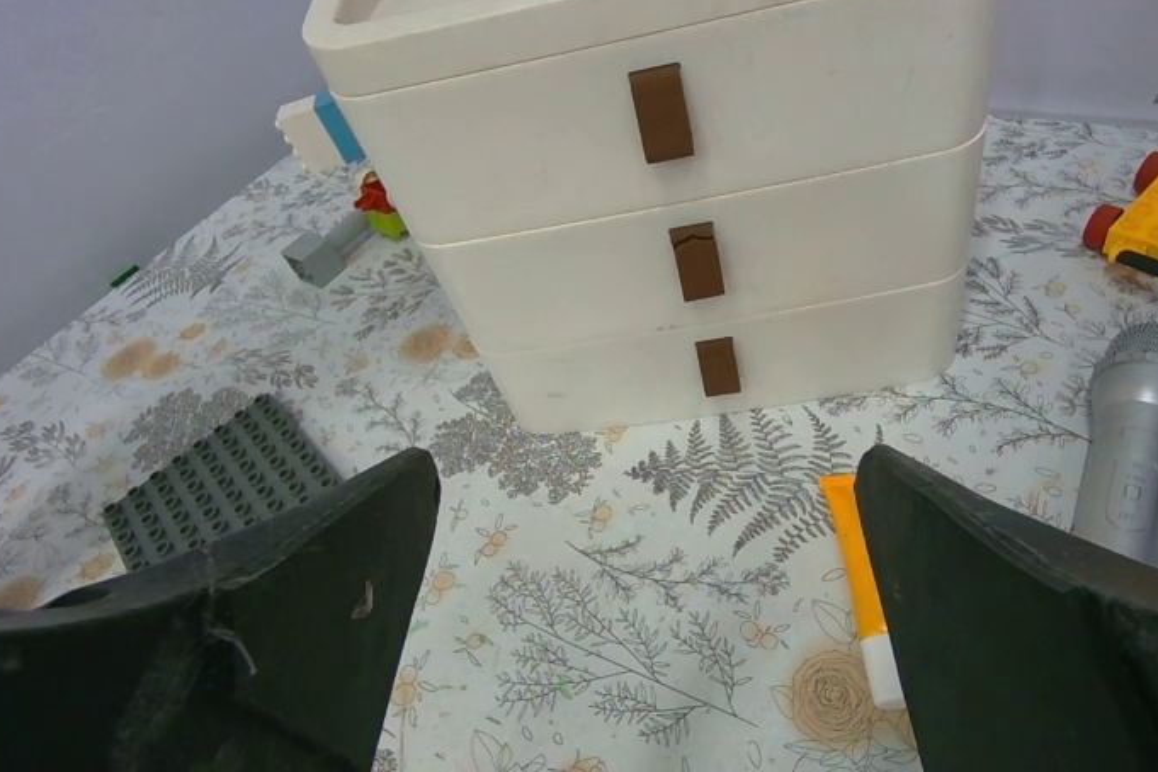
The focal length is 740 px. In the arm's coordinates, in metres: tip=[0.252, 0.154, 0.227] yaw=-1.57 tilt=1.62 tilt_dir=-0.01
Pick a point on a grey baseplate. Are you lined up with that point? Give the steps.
Grey baseplate: at (249, 470)
Going straight down, the gripper lands at: (768, 763)
Offset right in the picture ≈ -0.318 m
Offset up in the picture ≈ 0.187 m
Picture right, in the arm's axes = (cos(yaw), sin(yaw)) = (cos(-1.57), sin(-1.57)) = (0.001, -1.000)
Picture up, in the arm's axes = (-sin(yaw), cos(yaw)) = (1.000, 0.001)
Move = offset right · picture right + offset up · picture up = -0.318 · (0.001, -1.000) + 0.187 · (1.000, 0.001) = (0.187, 0.318) m
Target = tip + move = (0.252, 0.154) + (0.187, 0.318) = (0.439, 0.472) m
Distance to move = √(0.187² + 0.318²) = 0.369 m
Lined up (within 0.02 m)? 0.369 ≥ 0.02, so no
